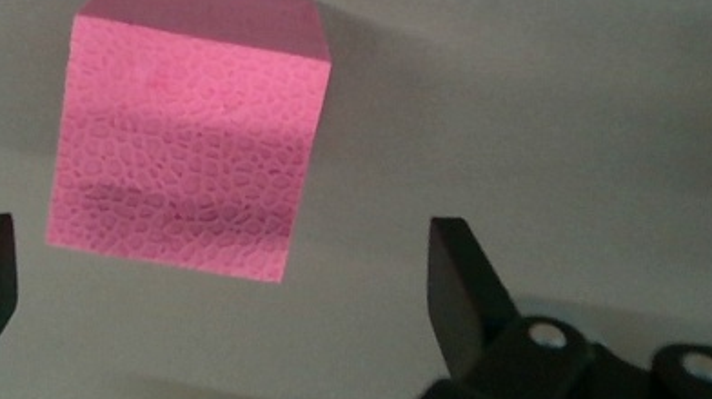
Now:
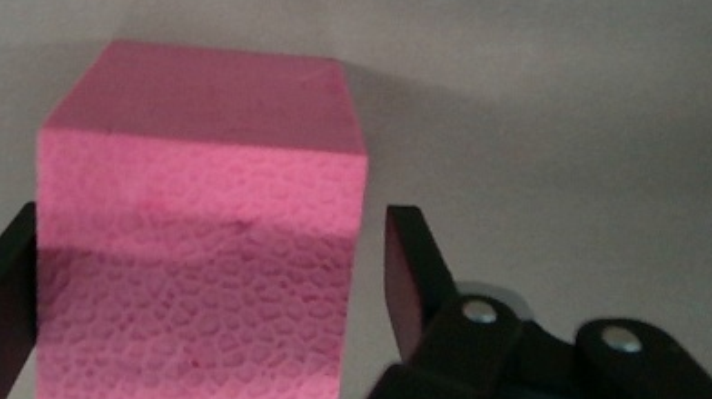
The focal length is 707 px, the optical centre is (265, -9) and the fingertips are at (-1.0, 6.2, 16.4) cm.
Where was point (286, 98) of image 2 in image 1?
[269, 19]
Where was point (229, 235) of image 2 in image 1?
[216, 115]
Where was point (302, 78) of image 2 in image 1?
[283, 8]
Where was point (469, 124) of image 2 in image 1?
[420, 60]
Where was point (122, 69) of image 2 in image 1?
out of view
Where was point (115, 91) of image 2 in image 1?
out of view
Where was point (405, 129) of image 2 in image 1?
[366, 59]
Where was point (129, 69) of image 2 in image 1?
out of view
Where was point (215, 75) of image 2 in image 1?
out of view
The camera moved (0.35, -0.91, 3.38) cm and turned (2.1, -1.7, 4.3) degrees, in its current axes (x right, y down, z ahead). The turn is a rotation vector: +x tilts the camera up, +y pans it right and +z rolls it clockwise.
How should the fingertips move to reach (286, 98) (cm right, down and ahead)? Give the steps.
Match in image 1: (269, 19)
Lens distortion: small
Corrected for the turn = (269, 19) rotated by (-2.1, 1.7, -4.3) degrees = (293, 44)
Shift in y = 44 - 98 = -54 px
Pixels from centre = 44 - (-9) = 53 px
Depth = (focal length * move down - pixels from centre * move ahead) / shift = (707 * (-0.91) - 53 * 3.38) / (-54) = (-643.37 - 179.14) / (-54) = -822.51 / (-54) = 15.2 cm
Right of the camera = (x - centre x) * depth / focal length = (286 - 265) * 15.2 / 707 = 0.5 cm
Down from the camera = (y - centre y) * depth / focal length = (98 - (-9)) * 15.2 / 707 = 2.3 cm
Offset = (right, down, depth) - fingertips = (0.5, 2.3, 15.2) - (-1.0, 6.2, 16.4) = (1.5, -3.9, -1.2) cm
Would the fingertips close on that exact spot? no
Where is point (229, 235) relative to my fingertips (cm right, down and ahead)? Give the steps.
Match in image 1: (216, 115)
Lens distortion: small
Corrected for the turn = (216, 115) rotated by (-2.1, 1.7, -4.3) degrees = (247, 144)
Shift in y = 144 - 235 = -91 px
Pixels from centre = 144 - (-9) = 153 px
Depth = (focal length * move down - pixels from centre * move ahead) / shift = (707 * (-0.91) - 153 * 3.38) / (-91) = (-643.37 - 517.14) / (-91) = -1160.51 / (-91) = 12.8 cm
Right of the camera = (x - centre x) * depth / focal length = (229 - 265) * 12.8 / 707 = -0.7 cm
Down from the camera = (y - centre y) * depth / focal length = (235 - (-9)) * 12.8 / 707 = 4.4 cm
Offset = (right, down, depth) - fingertips = (-0.7, 4.4, 12.8) - (-1.0, 6.2, 16.4) = (0.3, -1.8, -3.6) cm
Would the fingertips close on that exact spot? no
